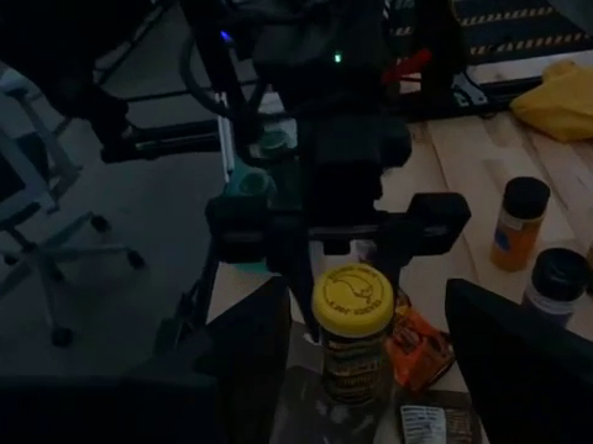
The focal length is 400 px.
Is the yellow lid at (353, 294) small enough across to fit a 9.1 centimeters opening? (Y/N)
Y
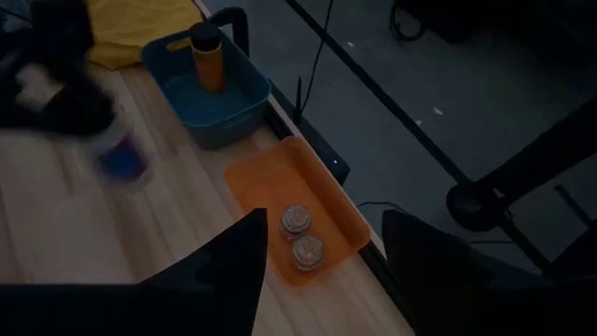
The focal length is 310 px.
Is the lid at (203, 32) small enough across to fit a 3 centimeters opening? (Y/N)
N
